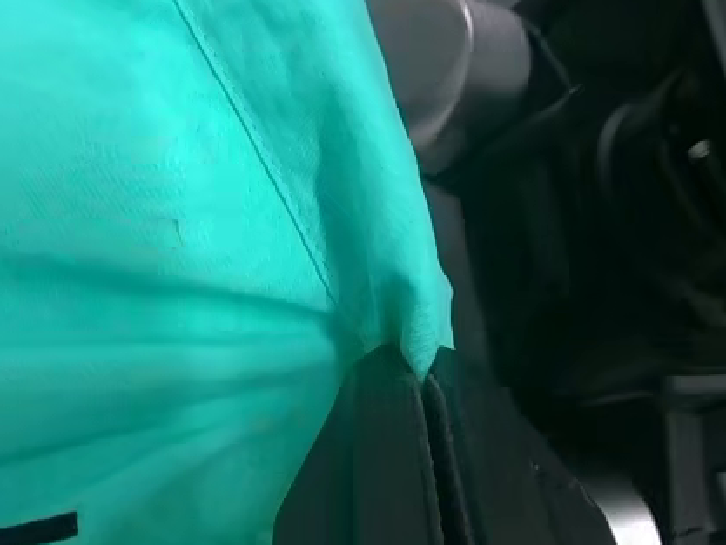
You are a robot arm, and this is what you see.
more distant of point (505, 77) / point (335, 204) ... point (505, 77)
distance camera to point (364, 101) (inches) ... 3.9
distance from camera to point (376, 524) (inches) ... 2.5
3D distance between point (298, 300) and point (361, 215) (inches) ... 0.7
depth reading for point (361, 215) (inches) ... 3.8
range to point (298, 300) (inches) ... 4.2
